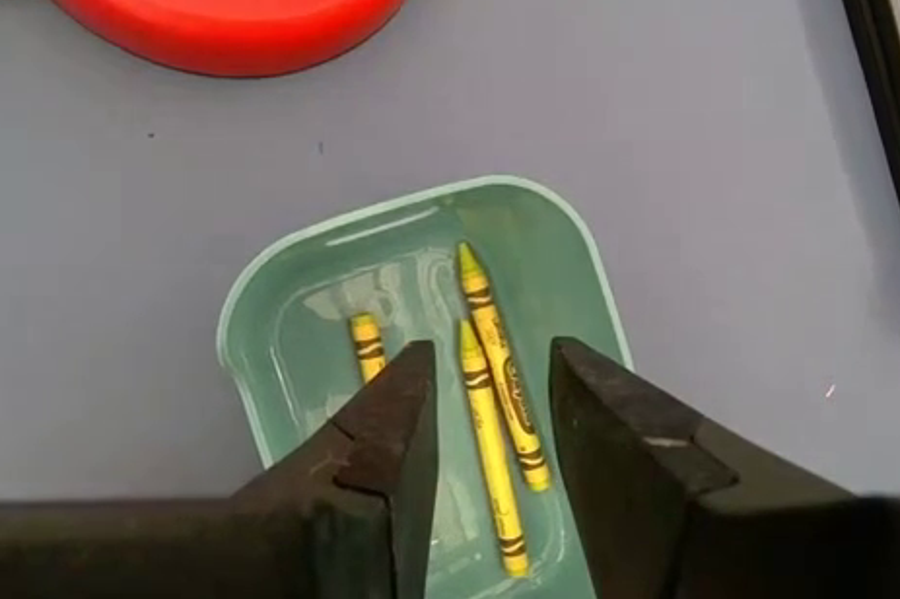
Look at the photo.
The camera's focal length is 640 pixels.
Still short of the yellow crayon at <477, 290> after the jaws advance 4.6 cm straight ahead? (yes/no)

yes

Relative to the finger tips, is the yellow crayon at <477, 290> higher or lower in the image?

higher

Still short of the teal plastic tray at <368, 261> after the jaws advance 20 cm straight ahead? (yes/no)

no

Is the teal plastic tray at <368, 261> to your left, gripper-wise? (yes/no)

yes

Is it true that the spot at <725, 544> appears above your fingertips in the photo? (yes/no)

no

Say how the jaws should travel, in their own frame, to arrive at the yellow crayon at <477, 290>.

right: 0.5 cm, down: 2.5 cm and forward: 10.5 cm

